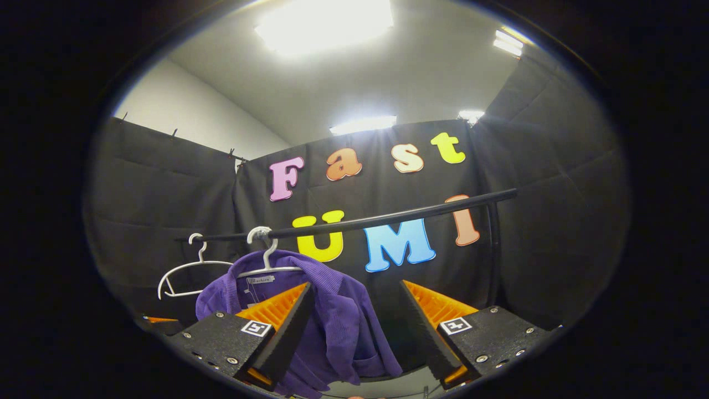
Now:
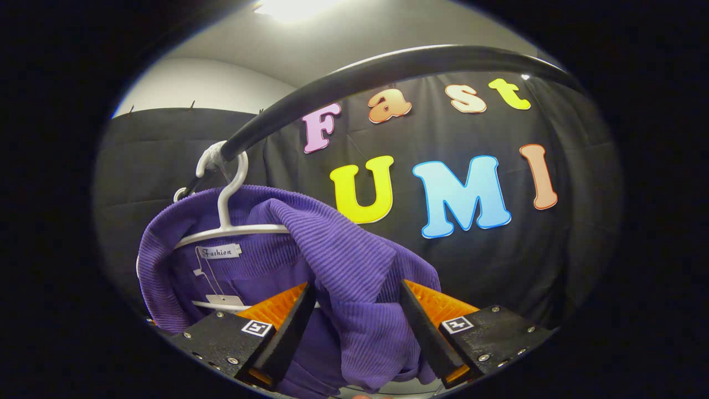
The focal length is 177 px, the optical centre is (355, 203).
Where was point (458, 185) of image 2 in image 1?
[392, 233]
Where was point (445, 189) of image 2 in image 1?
[382, 236]
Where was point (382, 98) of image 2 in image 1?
[339, 157]
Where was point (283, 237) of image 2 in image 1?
[297, 271]
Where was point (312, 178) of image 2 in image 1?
[277, 224]
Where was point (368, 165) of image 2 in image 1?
[324, 217]
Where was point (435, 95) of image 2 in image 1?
[382, 156]
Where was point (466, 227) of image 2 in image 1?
[399, 263]
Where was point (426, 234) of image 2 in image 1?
[369, 269]
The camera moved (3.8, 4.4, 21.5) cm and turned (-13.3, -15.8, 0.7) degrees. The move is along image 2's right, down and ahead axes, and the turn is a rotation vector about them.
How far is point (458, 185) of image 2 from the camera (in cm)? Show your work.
Match in image 1: (392, 233)
Lens distortion: too large to triangulate
Depth ≈ 57.2 cm
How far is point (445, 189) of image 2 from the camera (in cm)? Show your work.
Match in image 1: (382, 236)
Lens distortion: too large to triangulate
Depth ≈ 59.4 cm
